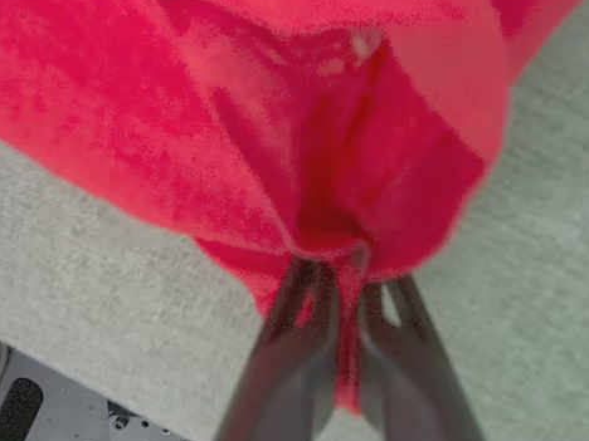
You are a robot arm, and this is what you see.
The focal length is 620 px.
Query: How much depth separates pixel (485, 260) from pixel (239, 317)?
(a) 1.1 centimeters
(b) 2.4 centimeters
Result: b
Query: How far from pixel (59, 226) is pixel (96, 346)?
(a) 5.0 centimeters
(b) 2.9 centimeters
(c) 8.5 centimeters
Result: b
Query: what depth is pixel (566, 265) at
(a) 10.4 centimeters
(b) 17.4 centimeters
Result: a
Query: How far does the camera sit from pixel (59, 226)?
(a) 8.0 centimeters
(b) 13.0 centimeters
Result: b
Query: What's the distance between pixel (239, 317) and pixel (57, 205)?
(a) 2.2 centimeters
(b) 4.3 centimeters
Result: b
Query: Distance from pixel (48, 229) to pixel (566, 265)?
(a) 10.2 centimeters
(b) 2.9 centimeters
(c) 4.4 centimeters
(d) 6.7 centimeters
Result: a
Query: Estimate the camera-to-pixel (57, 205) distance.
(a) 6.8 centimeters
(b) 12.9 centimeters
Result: b
